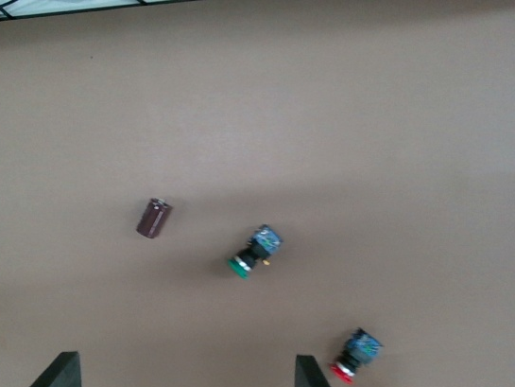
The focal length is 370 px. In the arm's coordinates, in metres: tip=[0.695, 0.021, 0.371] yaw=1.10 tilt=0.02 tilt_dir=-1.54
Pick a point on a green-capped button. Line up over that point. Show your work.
Green-capped button: at (252, 254)
Where the gripper would land: (210, 236)
Gap right in the image: about 0.060 m
Gap up in the image: about -0.022 m
Image right, in the arm's axes = (cos(yaw), sin(yaw)) = (cos(1.10), sin(1.10)) = (0.454, 0.891)
Image up, in the arm's axes = (-sin(yaw), cos(yaw)) = (-0.891, 0.454)
Move = gap right * image right + gap up * image up = 0.060 * (0.454, 0.891) + (-0.022) * (-0.891, 0.454) = (0.047, 0.043) m
Target = tip + move = (0.695, 0.021) + (0.047, 0.043) = (0.742, 0.064) m
Length of the move = sqrt(0.047^2 + 0.043^2) = 0.064 m
Lined up to begin with (within 0.02 m)? 0.064 >= 0.02, so no
